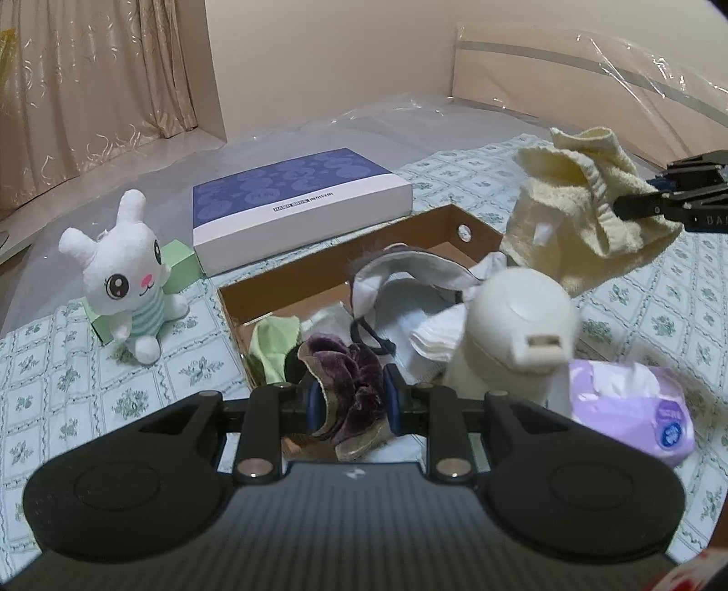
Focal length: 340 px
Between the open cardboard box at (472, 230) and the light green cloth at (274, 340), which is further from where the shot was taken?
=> The open cardboard box, I'd say.
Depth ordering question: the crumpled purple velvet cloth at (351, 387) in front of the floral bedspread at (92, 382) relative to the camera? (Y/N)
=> Y
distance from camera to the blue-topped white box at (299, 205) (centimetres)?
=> Looks like 50cm.
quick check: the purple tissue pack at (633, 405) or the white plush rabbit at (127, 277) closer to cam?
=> The closer one is the purple tissue pack.
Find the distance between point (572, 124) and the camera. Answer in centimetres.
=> 112cm.
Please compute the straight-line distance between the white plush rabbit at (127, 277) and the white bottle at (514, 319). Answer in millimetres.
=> Close to 355mm.
